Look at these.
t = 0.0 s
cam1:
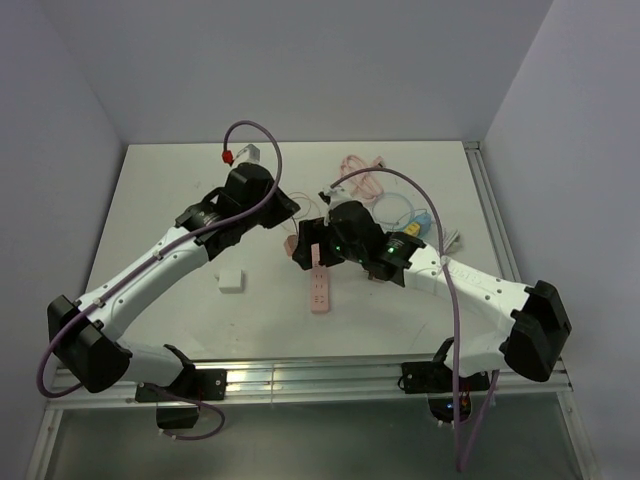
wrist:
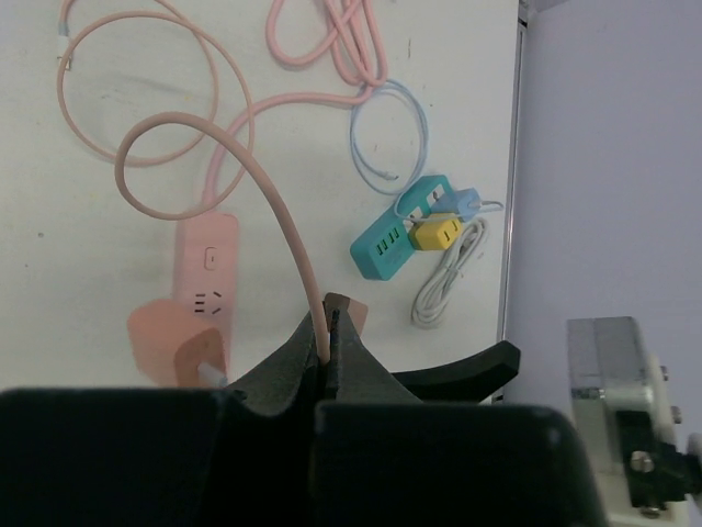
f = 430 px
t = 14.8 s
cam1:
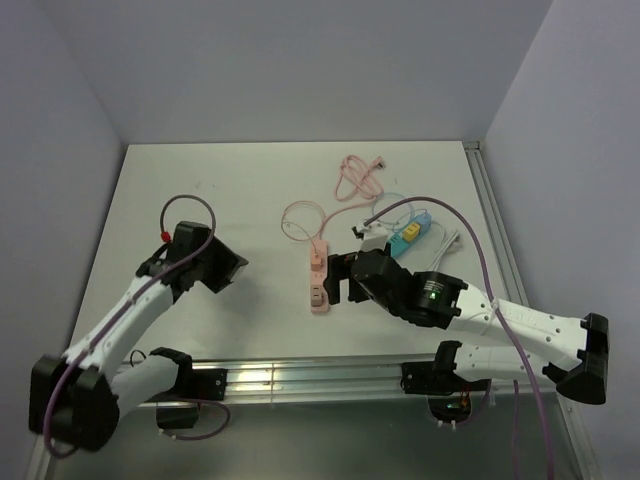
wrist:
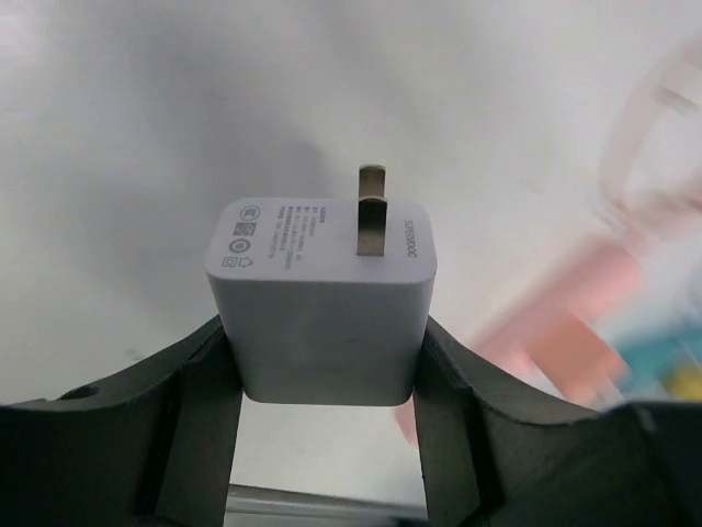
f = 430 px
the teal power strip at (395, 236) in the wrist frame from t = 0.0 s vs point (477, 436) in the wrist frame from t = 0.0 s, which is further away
Of the teal power strip at (395, 236) in the wrist frame from t = 0.0 s and point (477, 436) in the wrist frame from t = 0.0 s, the more remote from the camera is the teal power strip at (395, 236) in the wrist frame from t = 0.0 s.

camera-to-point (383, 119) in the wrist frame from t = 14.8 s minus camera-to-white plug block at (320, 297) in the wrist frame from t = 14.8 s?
The depth of point (383, 119) in the wrist frame from t = 14.8 s minus the depth of the white plug block at (320, 297) in the wrist frame from t = 14.8 s comes out to 7.8 cm.

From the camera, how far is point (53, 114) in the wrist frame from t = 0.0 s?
The camera sees point (53, 114) in the wrist frame from t = 0.0 s at a depth of 29.4 cm.

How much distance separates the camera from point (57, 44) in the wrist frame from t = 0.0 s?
Point (57, 44) in the wrist frame from t = 0.0 s is at a depth of 29.3 cm.

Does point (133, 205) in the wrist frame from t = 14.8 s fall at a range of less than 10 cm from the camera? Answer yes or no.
No

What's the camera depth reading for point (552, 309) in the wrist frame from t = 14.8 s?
From where the picture was taken, point (552, 309) in the wrist frame from t = 14.8 s is about 29.5 cm away.

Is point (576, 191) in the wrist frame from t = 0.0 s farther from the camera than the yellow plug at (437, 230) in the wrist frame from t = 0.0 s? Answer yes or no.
Yes

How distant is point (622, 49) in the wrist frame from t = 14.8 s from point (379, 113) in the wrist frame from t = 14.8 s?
distance from point (379, 113) in the wrist frame from t = 14.8 s to point (622, 49) in the wrist frame from t = 14.8 s is roughly 12.3 cm

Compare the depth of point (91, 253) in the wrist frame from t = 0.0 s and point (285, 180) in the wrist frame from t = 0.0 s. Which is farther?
From the camera's viewpoint, the farther of point (91, 253) in the wrist frame from t = 0.0 s and point (285, 180) in the wrist frame from t = 0.0 s is point (285, 180) in the wrist frame from t = 0.0 s.

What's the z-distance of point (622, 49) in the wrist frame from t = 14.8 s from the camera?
By my estimate, point (622, 49) in the wrist frame from t = 14.8 s is 19.5 cm from the camera.

